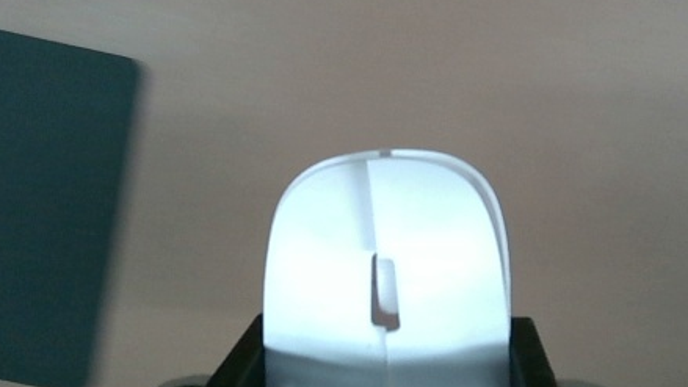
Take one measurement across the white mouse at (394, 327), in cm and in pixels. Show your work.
Actual span: about 5.7 cm
Edge pixels: (264, 329), (508, 326)
Apparent span = sqrt((508 - 264)^2 + (329 - 326)^2) = 244 px
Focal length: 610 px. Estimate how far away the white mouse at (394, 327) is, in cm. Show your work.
Depth = focal length * actual span / apparent span = 610 * 5.7 / 244 = 14.2 cm
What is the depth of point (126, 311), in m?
0.367
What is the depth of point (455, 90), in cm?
36.2
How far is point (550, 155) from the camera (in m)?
0.369
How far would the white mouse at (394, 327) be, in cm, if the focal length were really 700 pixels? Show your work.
Depth = focal length * actual span / apparent span = 700 * 5.7 / 244 = 16.4 cm
